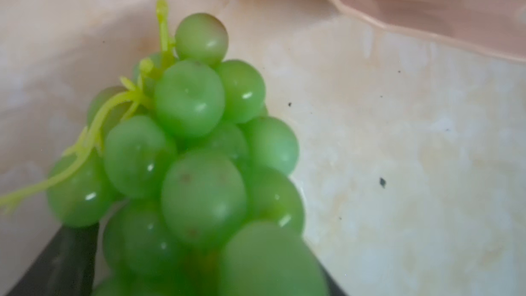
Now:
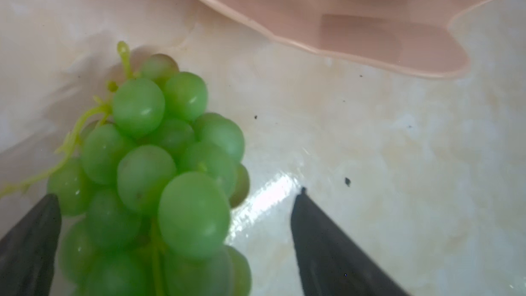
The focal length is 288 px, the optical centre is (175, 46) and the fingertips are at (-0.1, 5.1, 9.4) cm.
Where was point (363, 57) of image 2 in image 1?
[438, 36]
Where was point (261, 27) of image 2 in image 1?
out of view
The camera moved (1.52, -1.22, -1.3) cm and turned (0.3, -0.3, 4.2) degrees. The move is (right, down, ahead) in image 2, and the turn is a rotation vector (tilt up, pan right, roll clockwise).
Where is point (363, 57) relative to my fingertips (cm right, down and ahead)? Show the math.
In image 1: (438, 36)
Lens distortion: small
Corrected for the turn = (438, 36) rotated by (-0.3, 0.3, -4.2) degrees = (439, 18)
Disparity in x = 439 - 363 = 76 px
Pixels from centre = 439 - 175 = 264 px
Depth = (focal length * move right - pixels from centre * move ahead) / disparity = (288 * 1.52 - 264 * (-1.3)) / 76 = (437.76 - (-343.2)) / 76 = 780.96 / 76 = 10.3 cm
Right of the camera = (x - centre x) * depth / focal length = (363 - 175) * 10.3 / 288 = 6.7 cm
Down from the camera = (y - centre y) * depth / focal length = (57 - 46) * 10.3 / 288 = 0.4 cm
Offset = (right, down, depth) - fingertips = (6.7, 0.4, 10.3) - (-0.1, 5.1, 9.4) = (6.8, -4.7, 0.9) cm
Between the fingers? no
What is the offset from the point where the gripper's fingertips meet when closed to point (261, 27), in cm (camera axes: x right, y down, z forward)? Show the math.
In image 1: out of view, so can't triangulate
Depth by eye: about 9.5 cm
Right of the camera = (x - centre x) * depth / focal length = (261 - 175) * 9.5 / 288 = 2.8 cm
Down from the camera = (y - centre y) * depth / focal length = (27 - 46) * 9.5 / 288 = -0.6 cm
Offset = (right, down, depth) - fingertips = (2.8, -0.6, 9.5) - (-0.1, 5.1, 9.4) = (2.9, -5.7, 0.1) cm
Between the fingers? no
